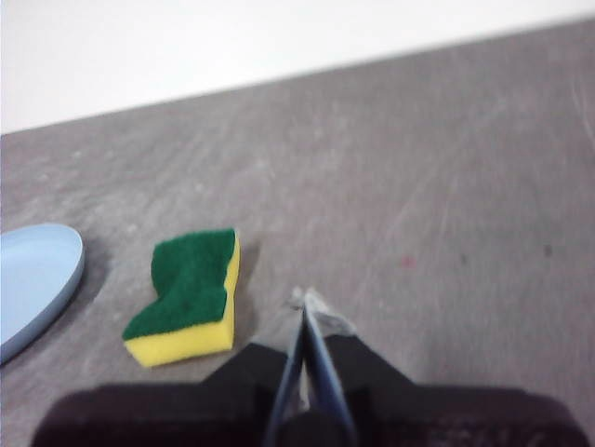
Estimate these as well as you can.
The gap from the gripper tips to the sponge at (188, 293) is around 0.168 m.
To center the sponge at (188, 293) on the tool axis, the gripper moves 0.078 m left and 0.074 m down.
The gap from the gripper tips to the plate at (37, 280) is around 0.358 m.
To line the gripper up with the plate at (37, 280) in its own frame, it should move 0.247 m left and 0.119 m down.
